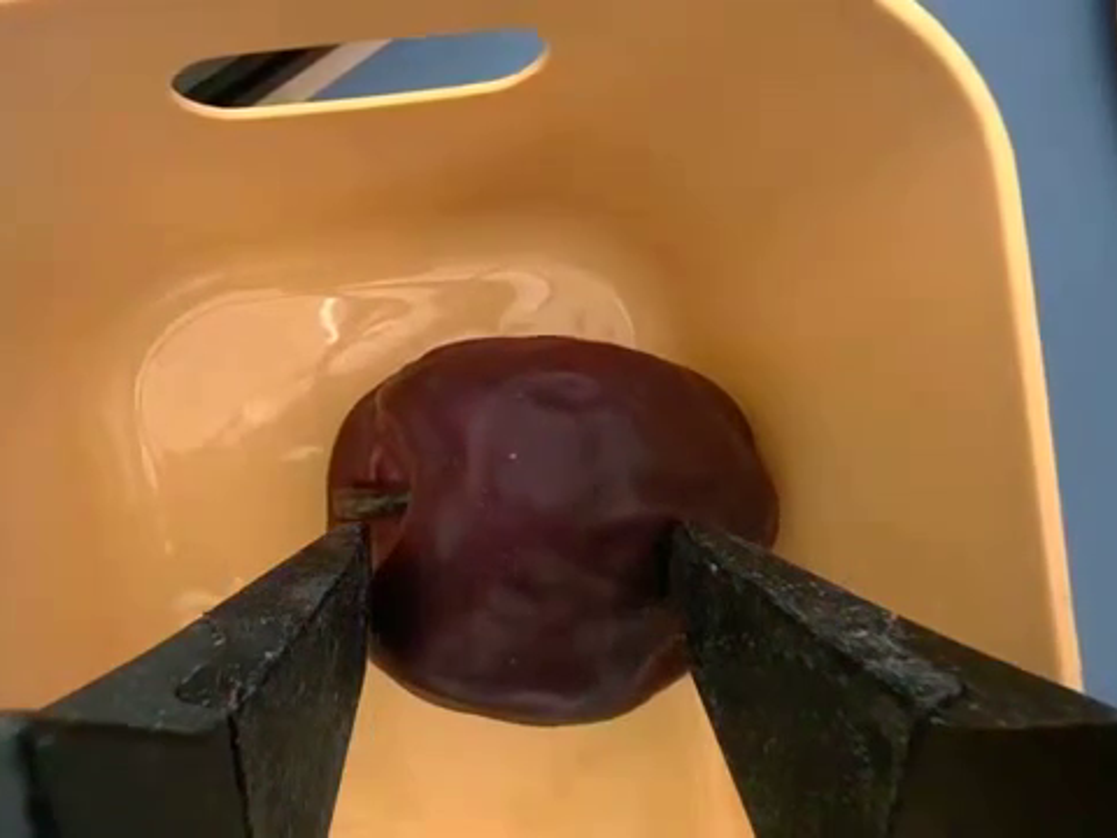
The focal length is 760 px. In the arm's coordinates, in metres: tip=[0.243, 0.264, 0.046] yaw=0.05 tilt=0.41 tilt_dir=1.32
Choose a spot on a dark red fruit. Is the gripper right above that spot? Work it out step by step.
Dark red fruit: pixel (545, 524)
Spot straight below the gripper: (539, 557)
Error right in the image ≈ 0.000 m
Error up in the image ≈ 0.005 m
Image right, in the arm's axes = (cos(yaw), sin(yaw)) = (cos(0.05), sin(0.05)) = (0.999, 0.050)
Image up, in the arm's axes = (-sin(yaw), cos(yaw)) = (-0.050, 0.999)
Move = error right × image right + error up × image up = 0.000 × (0.999, 0.050) + 0.005 × (-0.050, 0.999) = (0.000, 0.005) m
New position = tip + move = (0.243, 0.264) + (0.000, 0.005) = (0.243, 0.269) m
Length of the move = √(0.000² + 0.005²) = 0.005 m
Lined up (within 0.02 m)? 0.005 < 0.02, so yes
